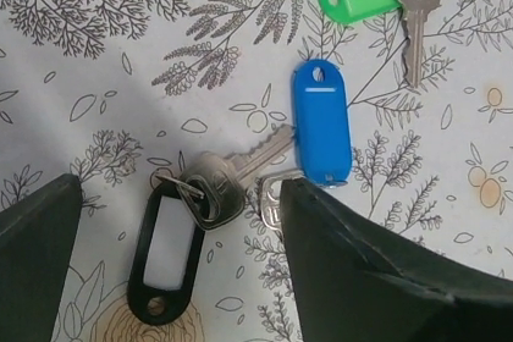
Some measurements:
- Would pushing the black-tagged key @ (166,242) to the left, as seen from the camera, move it toward the blue-tagged key @ (321,120)?
- No.
- Which way, right or left, is the correct direction to pan the camera to centre the black-tagged key @ (166,242)?
- Left.
- Reading the photo row by row from the bottom, which of the blue-tagged key @ (321,120) or the black-tagged key @ (166,242) would you reach first?
- The black-tagged key.
- Which side of the photo, bottom or top, should a crop start from so that the blue-tagged key @ (321,120) disappears before the black-tagged key @ (166,242)?
- Top.
